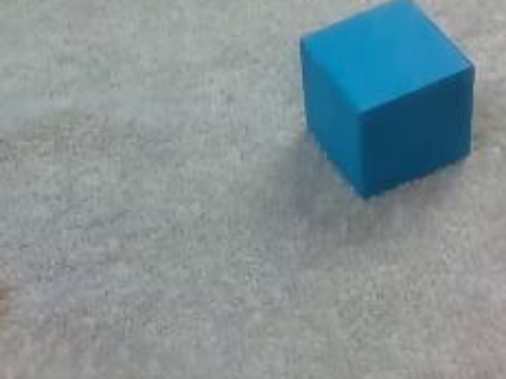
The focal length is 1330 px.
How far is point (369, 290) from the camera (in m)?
0.38
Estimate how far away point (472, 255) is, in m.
0.38
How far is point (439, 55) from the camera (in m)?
0.39
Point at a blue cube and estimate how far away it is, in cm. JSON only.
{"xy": [391, 84], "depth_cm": 38.0}
